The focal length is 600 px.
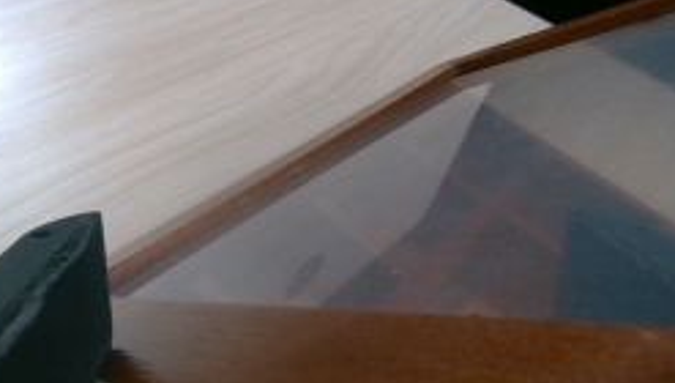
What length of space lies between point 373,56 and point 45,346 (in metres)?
0.39

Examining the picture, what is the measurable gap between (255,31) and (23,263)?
14.63 inches

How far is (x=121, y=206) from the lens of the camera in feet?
0.91

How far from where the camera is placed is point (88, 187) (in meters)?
0.28

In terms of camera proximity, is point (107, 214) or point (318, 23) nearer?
point (107, 214)

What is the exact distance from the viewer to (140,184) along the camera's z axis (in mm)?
290

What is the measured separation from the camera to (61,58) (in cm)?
34.4

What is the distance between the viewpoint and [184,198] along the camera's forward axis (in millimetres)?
292

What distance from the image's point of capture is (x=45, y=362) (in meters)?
0.07

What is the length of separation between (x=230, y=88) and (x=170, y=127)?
5.5 cm

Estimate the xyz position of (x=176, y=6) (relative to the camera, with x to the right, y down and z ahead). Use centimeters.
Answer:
(-11.6, -13.2, 41.9)

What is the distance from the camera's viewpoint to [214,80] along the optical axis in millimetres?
368

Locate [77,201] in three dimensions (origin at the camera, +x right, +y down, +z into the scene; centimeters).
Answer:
(-12.4, 0.4, 27.2)

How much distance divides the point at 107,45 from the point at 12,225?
156 mm

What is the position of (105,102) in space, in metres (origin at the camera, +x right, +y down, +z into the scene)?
(-0.132, -0.050, 0.326)

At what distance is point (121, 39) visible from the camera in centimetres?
37.3

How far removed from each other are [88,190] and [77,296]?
22.0 centimetres

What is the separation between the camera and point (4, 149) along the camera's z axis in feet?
0.92

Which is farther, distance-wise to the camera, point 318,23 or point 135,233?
point 318,23

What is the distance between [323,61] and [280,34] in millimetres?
40
